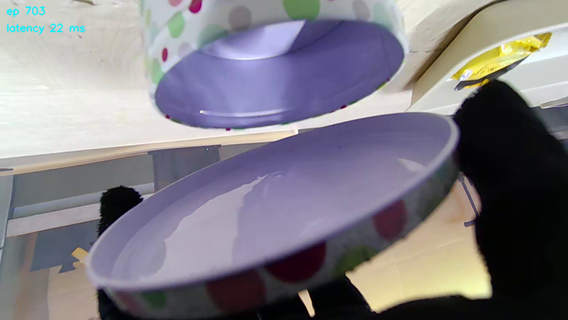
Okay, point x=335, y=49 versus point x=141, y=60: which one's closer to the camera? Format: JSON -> {"answer": "point x=335, y=49"}
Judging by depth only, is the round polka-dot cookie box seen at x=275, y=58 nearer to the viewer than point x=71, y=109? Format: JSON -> {"answer": true}
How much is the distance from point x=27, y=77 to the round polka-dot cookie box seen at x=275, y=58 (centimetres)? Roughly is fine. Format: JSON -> {"answer_cm": 19}
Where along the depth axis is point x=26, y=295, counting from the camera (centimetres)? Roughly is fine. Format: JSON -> {"answer_cm": 33}
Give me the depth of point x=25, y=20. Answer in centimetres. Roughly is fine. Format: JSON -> {"answer_cm": 13}
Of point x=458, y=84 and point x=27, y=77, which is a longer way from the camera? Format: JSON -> {"answer": "point x=458, y=84"}
